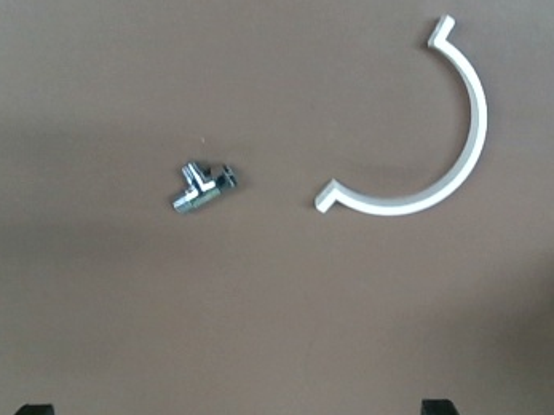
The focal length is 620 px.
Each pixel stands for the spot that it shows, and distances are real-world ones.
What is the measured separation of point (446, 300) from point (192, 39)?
33.0cm

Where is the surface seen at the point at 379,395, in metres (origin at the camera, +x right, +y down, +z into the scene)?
(0.100, 0.182, 0.608)

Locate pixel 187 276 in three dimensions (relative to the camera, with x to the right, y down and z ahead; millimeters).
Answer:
(-82, 64, 577)

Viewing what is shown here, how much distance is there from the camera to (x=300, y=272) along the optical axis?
0.574 metres

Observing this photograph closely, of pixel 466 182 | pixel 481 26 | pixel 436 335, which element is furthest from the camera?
pixel 436 335

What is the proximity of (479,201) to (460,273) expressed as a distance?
70mm

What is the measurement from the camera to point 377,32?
51.5 cm

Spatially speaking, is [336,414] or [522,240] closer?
[522,240]

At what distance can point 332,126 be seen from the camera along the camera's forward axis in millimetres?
537

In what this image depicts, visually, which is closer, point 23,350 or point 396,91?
point 396,91

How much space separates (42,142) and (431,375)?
42.3 cm

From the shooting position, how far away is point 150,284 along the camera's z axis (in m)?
0.580

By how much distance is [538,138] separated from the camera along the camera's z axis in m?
0.537

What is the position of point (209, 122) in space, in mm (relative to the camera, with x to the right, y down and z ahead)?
(-58, -75, 538)

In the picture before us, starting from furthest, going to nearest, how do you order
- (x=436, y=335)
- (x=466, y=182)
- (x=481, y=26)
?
(x=436, y=335) → (x=466, y=182) → (x=481, y=26)

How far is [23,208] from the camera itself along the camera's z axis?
1.842 ft

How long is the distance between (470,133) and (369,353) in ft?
0.746

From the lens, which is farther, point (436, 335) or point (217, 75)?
point (436, 335)

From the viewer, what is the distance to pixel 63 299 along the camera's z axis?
58.5 cm

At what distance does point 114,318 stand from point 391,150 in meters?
0.302

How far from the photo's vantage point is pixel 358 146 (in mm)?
541

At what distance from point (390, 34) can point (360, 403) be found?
0.350m

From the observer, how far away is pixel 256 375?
60.4 cm
